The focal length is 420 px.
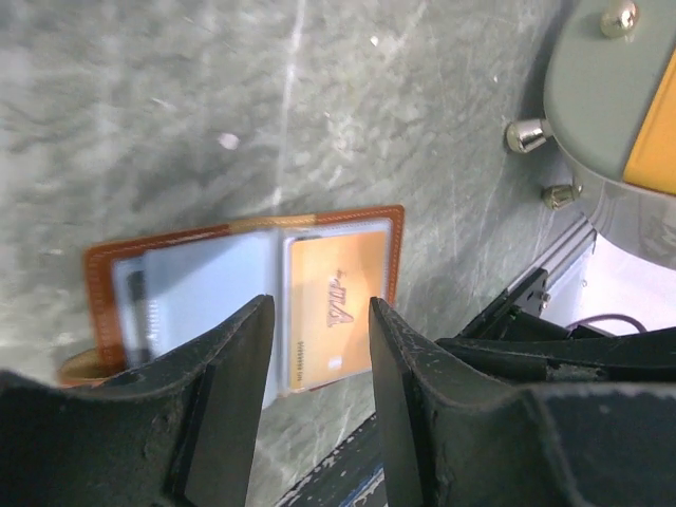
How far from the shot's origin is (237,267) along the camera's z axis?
0.178m

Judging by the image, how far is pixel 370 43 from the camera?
8.26 inches

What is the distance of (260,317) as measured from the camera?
0.432 feet

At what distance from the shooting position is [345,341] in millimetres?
229

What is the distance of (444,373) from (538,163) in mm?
380

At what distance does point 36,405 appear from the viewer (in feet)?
0.123

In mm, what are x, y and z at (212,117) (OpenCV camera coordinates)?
(-50, -55, 164)

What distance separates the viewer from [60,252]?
5.54 inches

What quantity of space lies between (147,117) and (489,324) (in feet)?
1.185

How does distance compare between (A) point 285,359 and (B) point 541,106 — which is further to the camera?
(B) point 541,106

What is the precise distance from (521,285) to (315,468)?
299mm

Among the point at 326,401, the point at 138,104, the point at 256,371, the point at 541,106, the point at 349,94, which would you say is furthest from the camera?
the point at 541,106

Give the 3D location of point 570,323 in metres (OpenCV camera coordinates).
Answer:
(0.378, 0.109, 0.664)

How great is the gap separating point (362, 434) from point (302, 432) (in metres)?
0.069

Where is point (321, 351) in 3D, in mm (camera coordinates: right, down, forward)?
(-8, 51, 224)

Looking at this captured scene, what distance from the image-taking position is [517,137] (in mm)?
326

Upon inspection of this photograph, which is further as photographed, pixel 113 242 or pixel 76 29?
pixel 113 242

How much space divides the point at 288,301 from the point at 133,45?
122 mm

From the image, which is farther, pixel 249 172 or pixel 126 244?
pixel 249 172

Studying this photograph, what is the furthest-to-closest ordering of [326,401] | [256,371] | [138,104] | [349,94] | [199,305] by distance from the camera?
[326,401]
[349,94]
[199,305]
[138,104]
[256,371]

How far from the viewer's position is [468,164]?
30.8cm

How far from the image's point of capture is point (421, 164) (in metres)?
0.268

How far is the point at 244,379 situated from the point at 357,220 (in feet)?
0.391
